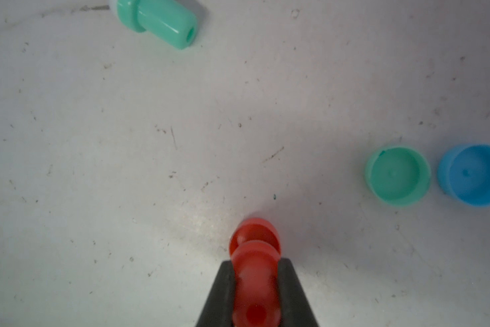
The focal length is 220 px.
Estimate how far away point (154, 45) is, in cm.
12.3
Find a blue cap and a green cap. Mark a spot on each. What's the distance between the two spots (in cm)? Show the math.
Blue cap: at (475, 174), depth: about 10.4 cm
Green cap: at (398, 176), depth: about 10.9 cm
Gap across the image: about 3.3 cm
Depth gap = 10.9 - 10.4 = 0.5 cm
Distance = sqrt(gap across the image^2 + depth gap^2) = sqrt(3.3^2 + 0.5^2) = 3.3 cm
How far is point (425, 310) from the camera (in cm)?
11.2
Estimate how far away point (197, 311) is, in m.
0.127
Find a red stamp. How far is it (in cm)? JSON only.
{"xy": [255, 298], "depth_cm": 7.2}
